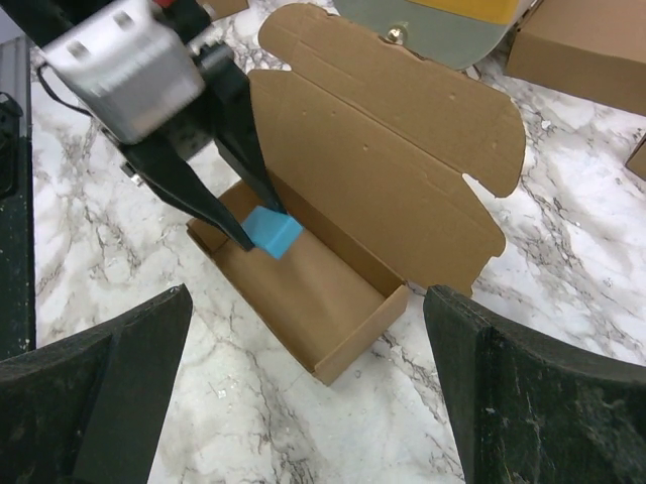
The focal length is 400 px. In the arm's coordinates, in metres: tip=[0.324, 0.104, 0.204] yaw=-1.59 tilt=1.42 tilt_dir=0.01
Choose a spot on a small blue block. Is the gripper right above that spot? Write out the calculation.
Small blue block: pixel (270, 229)
Where the gripper would land: (353, 390)
Error right in the picture ≈ -0.046 m
Error up in the picture ≈ 0.093 m
Picture right, in the arm's axes = (cos(yaw), sin(yaw)) = (cos(-1.59), sin(-1.59)) = (-0.019, -1.000)
Picture up, in the arm's axes = (-sin(yaw), cos(yaw)) = (1.000, -0.019)
Move = error right × picture right + error up × picture up = -0.046 × (-0.019, -1.000) + 0.093 × (1.000, -0.019) = (0.094, 0.044) m
Target = tip + move = (0.324, 0.104) + (0.094, 0.044) = (0.418, 0.148) m
Length of the move = √(0.094² + 0.044²) = 0.104 m
Lined up (within 0.02 m)? 0.104 ≥ 0.02, so no
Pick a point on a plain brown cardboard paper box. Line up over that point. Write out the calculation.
Plain brown cardboard paper box: pixel (373, 130)
Where the gripper would land: (353, 390)
Error right in the picture ≈ 0.033 m
Error up in the picture ≈ 0.153 m
Picture right, in the arm's axes = (cos(yaw), sin(yaw)) = (cos(-1.59), sin(-1.59)) = (-0.019, -1.000)
Picture up, in the arm's axes = (-sin(yaw), cos(yaw)) = (1.000, -0.019)
Move = error right × picture right + error up × picture up = 0.033 × (-0.019, -1.000) + 0.153 × (1.000, -0.019) = (0.152, -0.036) m
Target = tip + move = (0.324, 0.104) + (0.152, -0.036) = (0.476, 0.068) m
Length of the move = √(0.152² + (-0.036)²) = 0.156 m
Lined up to begin with (within 0.02 m)? 0.156 ≥ 0.02, so no
